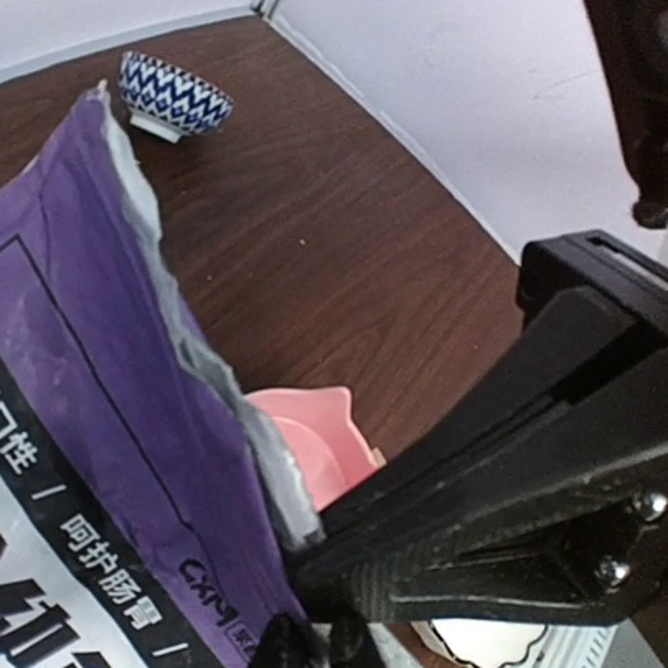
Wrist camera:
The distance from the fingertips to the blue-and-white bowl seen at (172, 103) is 43.9 cm.
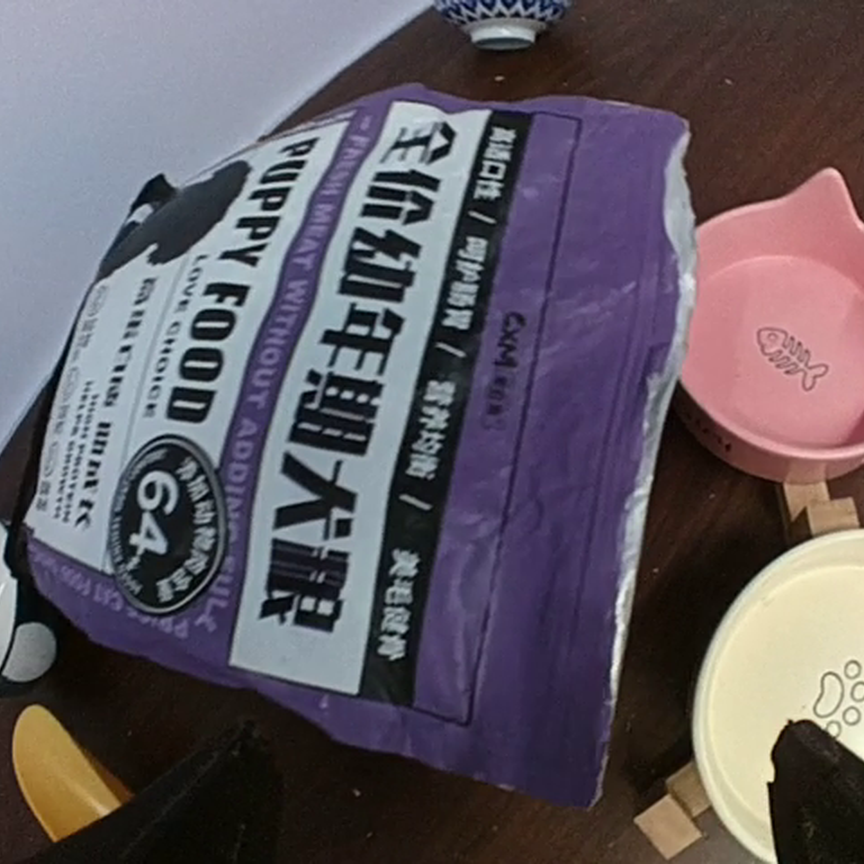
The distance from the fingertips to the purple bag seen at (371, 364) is 13.4 cm.
